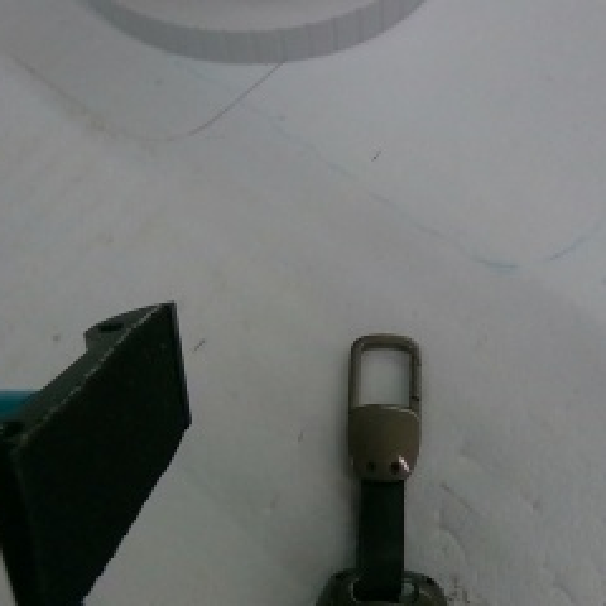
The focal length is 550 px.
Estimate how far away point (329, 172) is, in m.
0.19
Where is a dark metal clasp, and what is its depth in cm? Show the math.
Location: (385, 422)
Edges: (385, 334), (385, 481)
Span in the image = 481 - 334 = 147 px
Physical span ~ 4.2 cm
Depth = focal length * physical span / span in the image = 550 * 4.2 / 147 = 15.7 cm
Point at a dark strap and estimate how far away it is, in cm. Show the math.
Location: (380, 528)
Edges: (360, 540), (403, 543)
Span in the image = sqrt((403 - 360)**2 + (543 - 540)**2) = 43 px
Physical span ~ 1.1 cm
Depth = focal length * physical span / span in the image = 550 * 1.1 / 43 = 14.1 cm
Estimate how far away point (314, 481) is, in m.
0.15
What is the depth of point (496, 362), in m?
0.17
